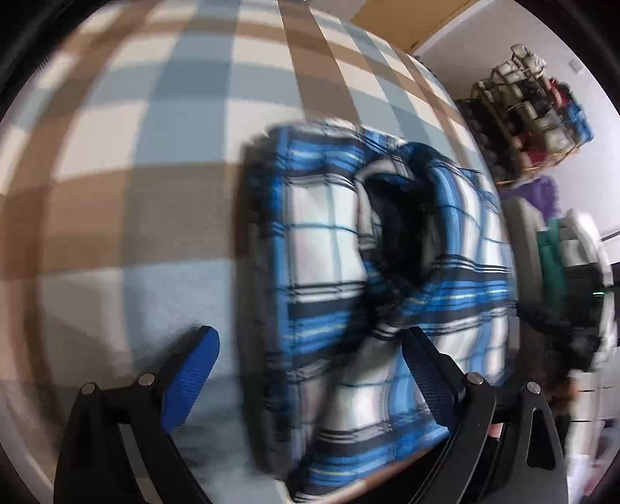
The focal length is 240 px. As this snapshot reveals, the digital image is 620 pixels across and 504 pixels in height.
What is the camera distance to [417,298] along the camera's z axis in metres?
0.109

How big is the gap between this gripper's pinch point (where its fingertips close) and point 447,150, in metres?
0.298

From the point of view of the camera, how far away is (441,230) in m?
0.117

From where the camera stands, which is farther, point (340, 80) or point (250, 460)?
point (340, 80)

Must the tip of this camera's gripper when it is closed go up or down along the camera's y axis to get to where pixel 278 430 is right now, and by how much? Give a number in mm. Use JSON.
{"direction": "down", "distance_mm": 48}

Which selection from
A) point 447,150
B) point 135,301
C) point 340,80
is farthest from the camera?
point 447,150

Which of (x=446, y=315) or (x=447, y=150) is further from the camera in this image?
(x=447, y=150)

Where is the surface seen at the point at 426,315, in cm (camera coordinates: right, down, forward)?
(6.0, 2.6, 11.1)

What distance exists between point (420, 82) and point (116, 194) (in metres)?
0.471

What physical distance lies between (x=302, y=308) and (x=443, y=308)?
75 mm

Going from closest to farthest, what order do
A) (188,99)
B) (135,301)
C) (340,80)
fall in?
(135,301), (188,99), (340,80)

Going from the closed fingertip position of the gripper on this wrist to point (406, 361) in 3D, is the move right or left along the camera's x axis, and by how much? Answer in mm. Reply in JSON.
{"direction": "right", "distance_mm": 46}

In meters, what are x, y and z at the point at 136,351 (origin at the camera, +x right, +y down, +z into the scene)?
(-0.083, 0.042, 0.088)

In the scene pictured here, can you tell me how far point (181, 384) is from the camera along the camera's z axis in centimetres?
7.0

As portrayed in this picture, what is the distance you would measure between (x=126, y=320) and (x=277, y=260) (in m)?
0.080

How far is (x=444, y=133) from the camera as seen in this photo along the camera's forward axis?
275 mm

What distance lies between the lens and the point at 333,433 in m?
0.093

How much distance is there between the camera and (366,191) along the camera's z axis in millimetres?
135

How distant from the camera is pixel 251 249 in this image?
0.123 meters

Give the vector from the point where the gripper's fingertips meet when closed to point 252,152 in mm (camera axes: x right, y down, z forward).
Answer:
(-35, -103, 2)

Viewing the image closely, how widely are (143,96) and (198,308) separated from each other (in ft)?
0.485

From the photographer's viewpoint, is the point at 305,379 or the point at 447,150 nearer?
the point at 305,379

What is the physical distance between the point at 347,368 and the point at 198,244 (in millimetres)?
93

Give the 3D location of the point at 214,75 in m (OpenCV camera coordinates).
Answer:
(-0.073, -0.145, 0.131)

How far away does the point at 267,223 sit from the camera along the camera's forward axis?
0.108 metres

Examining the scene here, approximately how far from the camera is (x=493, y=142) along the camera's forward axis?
36.87 inches

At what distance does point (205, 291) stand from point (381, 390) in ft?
0.321
